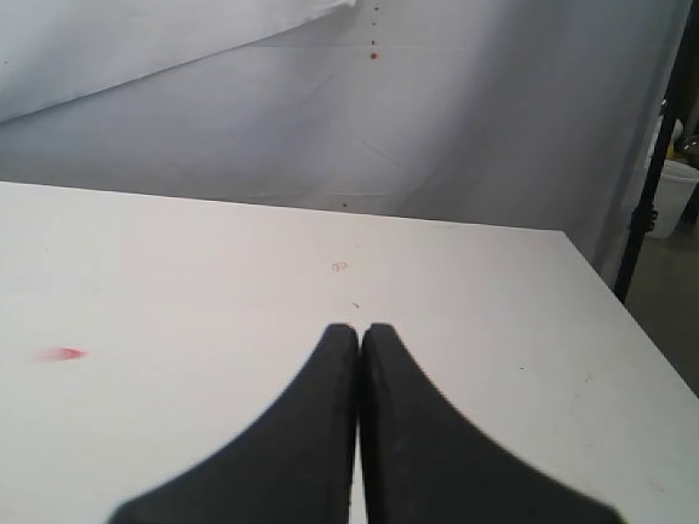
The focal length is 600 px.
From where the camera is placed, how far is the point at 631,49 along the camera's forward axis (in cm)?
90.9

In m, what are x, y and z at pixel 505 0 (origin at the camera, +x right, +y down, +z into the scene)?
(0.232, -0.388, 0.872)

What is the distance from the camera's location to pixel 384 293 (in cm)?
55.5

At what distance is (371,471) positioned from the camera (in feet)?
0.30

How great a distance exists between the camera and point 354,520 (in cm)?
34.3

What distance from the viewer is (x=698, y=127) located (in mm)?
3076

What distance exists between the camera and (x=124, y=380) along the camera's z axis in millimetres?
419

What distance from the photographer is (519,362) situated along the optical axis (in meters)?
0.49

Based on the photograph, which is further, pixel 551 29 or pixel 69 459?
pixel 551 29

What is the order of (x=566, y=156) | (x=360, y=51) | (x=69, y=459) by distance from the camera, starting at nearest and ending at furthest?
(x=69, y=459), (x=360, y=51), (x=566, y=156)

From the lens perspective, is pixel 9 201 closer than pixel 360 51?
Yes

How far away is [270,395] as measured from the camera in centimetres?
42.2

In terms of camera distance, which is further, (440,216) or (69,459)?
(440,216)

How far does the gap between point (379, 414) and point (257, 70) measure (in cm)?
87.8

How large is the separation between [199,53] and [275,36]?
11.5cm

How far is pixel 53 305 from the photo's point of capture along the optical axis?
483mm

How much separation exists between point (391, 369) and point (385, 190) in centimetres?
91.4

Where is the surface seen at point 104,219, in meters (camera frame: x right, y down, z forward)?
(-0.252, -0.044, 0.619)

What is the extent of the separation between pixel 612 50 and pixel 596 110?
9.4 cm

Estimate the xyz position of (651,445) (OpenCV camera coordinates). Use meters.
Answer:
(0.208, 0.126, 0.421)

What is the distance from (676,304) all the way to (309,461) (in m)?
2.30

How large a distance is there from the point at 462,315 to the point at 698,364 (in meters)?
1.55

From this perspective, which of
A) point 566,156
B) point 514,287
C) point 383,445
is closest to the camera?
point 383,445
